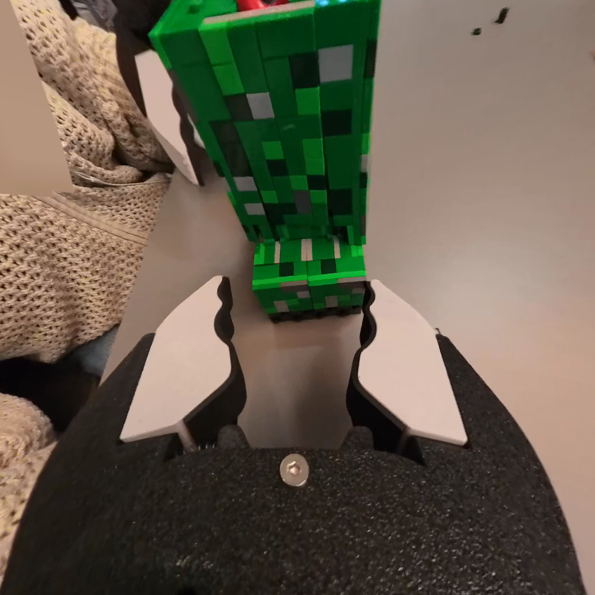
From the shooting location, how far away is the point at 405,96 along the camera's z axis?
0.893ft

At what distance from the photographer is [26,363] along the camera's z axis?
0.33 meters

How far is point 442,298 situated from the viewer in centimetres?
17.3

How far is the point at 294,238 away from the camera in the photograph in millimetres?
143

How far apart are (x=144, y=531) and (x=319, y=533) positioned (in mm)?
29

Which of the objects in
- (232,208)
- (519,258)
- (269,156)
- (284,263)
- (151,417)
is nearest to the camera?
(151,417)

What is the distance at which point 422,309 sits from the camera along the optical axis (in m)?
0.17

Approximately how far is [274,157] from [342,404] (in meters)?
0.14

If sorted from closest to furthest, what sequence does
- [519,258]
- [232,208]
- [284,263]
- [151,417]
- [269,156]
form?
[151,417]
[269,156]
[284,263]
[519,258]
[232,208]

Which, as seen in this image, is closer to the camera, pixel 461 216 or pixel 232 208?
pixel 461 216

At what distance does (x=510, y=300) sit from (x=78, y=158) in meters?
0.40

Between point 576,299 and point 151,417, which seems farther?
point 576,299

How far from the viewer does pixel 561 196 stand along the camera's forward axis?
19.1 centimetres

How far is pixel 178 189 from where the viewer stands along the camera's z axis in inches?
10.55

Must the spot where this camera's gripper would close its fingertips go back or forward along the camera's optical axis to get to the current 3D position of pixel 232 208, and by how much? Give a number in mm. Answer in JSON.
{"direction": "forward", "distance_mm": 100}

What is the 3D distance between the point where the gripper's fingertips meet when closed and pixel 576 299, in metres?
0.18

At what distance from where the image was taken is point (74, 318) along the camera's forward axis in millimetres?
303

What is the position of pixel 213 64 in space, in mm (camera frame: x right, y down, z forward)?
(-25, -70, 75)

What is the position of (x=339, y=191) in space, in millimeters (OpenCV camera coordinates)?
(19, -47, 112)

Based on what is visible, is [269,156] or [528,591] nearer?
[528,591]

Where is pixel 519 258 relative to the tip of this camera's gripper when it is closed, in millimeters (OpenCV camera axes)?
(156, -18, 33)

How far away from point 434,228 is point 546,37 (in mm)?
295

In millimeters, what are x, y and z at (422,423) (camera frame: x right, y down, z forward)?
(31, 31, 62)

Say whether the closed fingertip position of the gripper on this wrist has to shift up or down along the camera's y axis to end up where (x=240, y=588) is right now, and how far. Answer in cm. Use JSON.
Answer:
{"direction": "down", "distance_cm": 5.2}

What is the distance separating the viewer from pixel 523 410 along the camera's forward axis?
0.14 meters

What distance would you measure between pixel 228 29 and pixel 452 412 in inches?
4.64

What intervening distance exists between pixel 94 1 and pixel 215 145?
232.2 cm
